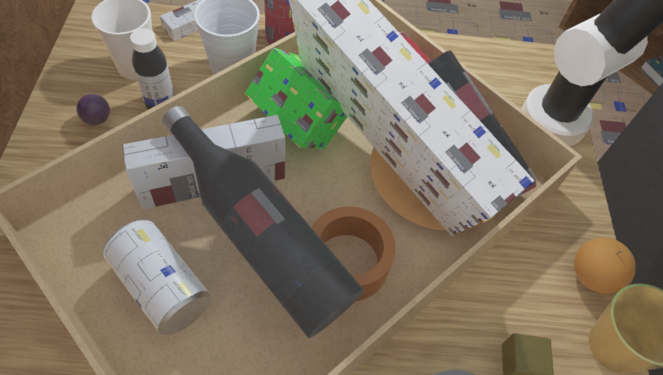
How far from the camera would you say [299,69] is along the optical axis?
2.408 ft

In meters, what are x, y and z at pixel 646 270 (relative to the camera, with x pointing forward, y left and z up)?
(1.015, -0.570, -0.150)

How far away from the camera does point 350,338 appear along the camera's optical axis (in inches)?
25.36

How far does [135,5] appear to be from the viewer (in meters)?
0.793

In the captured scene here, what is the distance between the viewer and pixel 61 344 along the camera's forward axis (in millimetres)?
619

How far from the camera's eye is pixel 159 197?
2.302 feet

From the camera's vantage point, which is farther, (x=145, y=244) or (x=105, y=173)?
(x=105, y=173)

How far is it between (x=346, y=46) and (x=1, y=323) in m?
0.487

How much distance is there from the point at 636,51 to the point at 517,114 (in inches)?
6.32

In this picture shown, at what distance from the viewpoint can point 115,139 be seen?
0.697 metres

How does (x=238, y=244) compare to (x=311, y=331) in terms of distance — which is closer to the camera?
(x=311, y=331)

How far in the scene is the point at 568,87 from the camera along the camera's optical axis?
0.758 m

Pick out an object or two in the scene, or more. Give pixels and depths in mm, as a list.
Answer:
- ball (93, 109): 752 mm
- bottle (267, 230): 574 mm
- box (173, 169): 664 mm

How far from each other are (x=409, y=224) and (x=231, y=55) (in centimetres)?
33.8

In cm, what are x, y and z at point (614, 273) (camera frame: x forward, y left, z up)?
(65.6, -33.1, -10.0)

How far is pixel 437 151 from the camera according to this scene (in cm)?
53.1

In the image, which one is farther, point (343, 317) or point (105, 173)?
point (105, 173)

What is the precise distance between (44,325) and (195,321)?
166 millimetres
